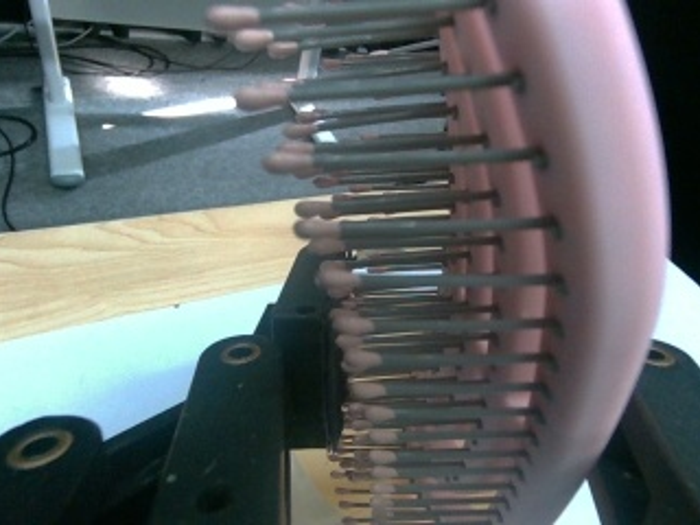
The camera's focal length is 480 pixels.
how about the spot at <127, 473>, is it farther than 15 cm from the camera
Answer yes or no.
No.
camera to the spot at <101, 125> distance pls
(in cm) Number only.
139.7
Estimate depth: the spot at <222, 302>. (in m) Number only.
0.269
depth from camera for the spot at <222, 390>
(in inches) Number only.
2.7
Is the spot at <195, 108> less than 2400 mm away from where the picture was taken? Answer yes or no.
Yes.
